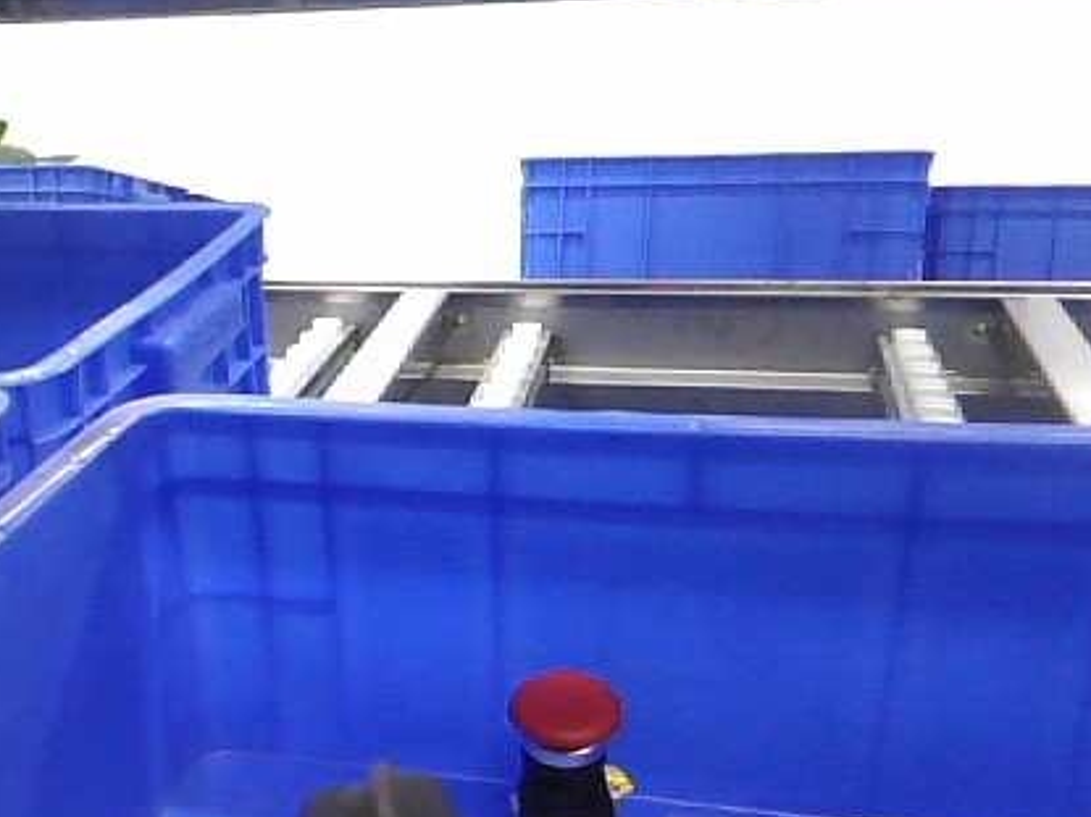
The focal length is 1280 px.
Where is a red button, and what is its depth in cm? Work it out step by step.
Pixel: (563, 710)
Edges: (511, 710), (621, 710)
Apparent span = 621 - 511 = 110 px
Real span: about 3.6 cm
Distance from the camera = focal length * real span / apparent span = 1280 * 3.6 / 110 = 41.9 cm
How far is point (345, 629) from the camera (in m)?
0.49
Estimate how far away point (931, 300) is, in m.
0.92
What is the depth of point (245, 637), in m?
0.50
